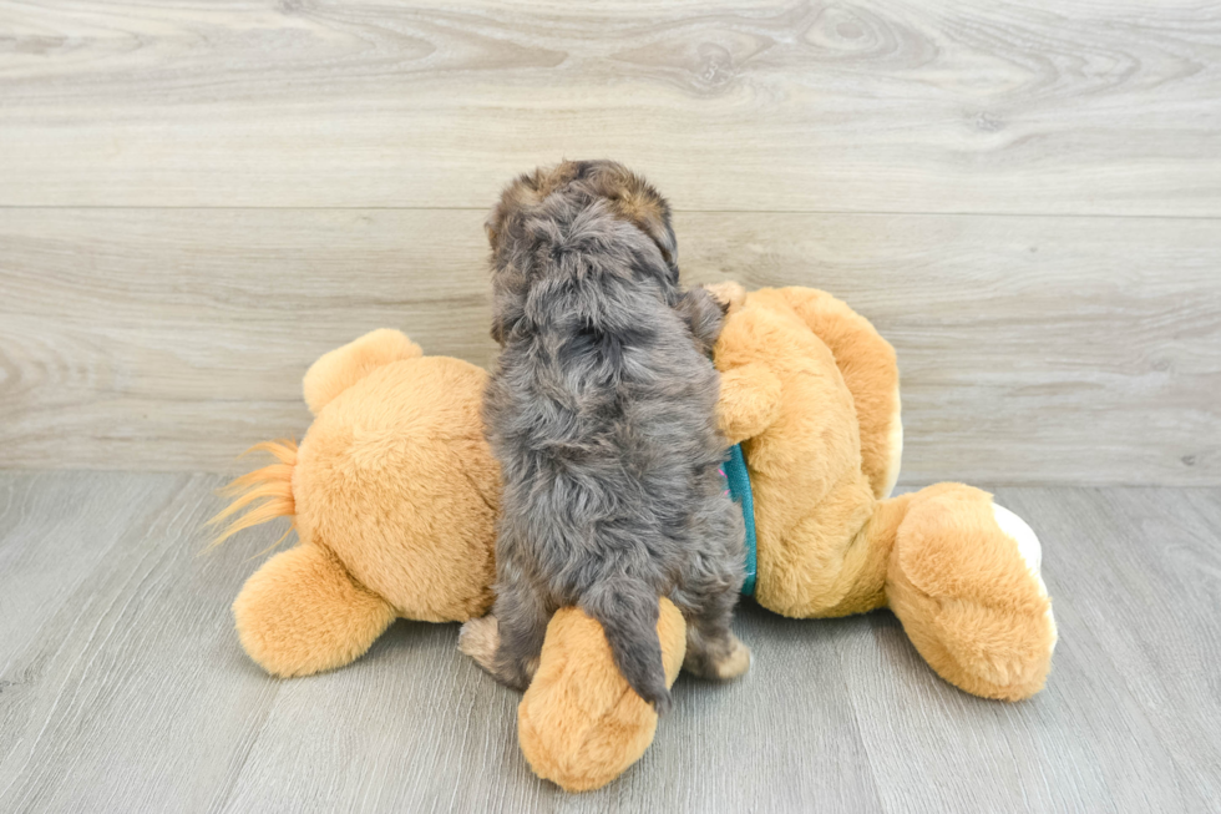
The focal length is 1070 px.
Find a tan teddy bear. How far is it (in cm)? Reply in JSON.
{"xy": [804, 496], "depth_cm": 56.7}
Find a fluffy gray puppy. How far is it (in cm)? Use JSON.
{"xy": [603, 430], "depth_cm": 51.2}
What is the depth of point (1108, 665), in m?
0.599
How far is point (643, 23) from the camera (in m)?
0.641
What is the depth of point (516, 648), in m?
0.553
